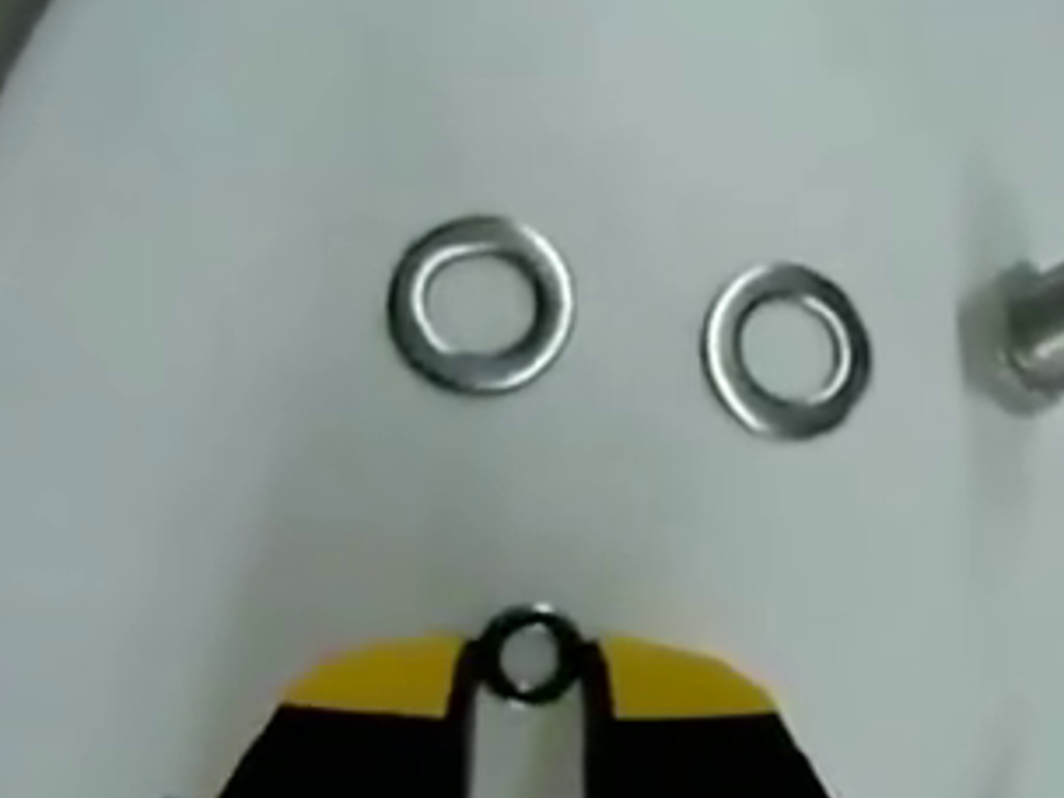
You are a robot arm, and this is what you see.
The small washer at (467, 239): which way does the large bolt have to move to get there, right or left?
Left

Considering only width, is the small washer narrow enough to pass between fingers opened to 0.07 meters? (yes/no)
Yes

